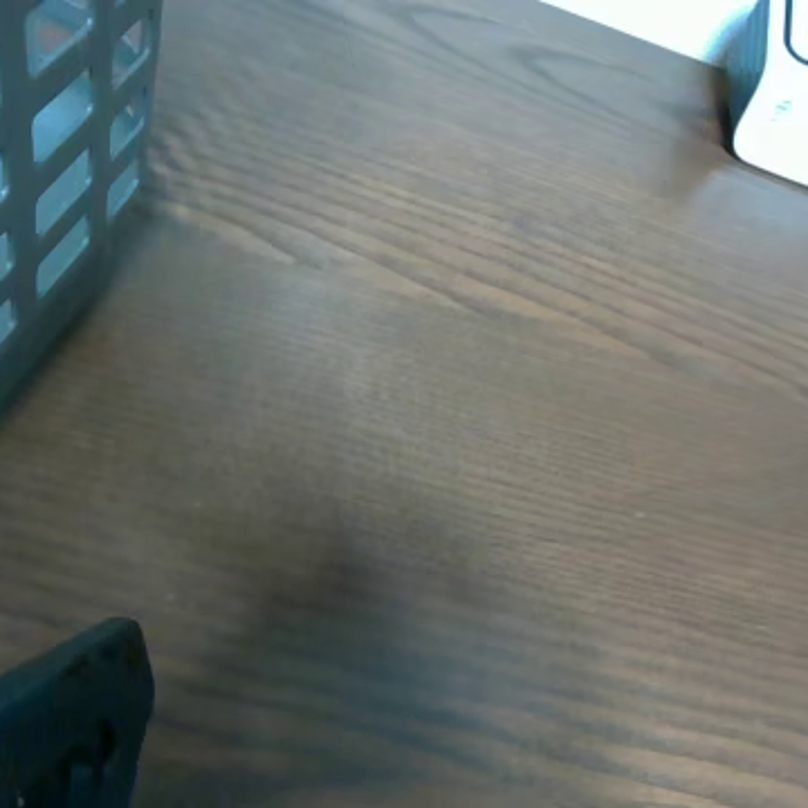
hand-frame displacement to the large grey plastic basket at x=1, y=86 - 95 mm to the left / 66 mm up / 82 mm forward
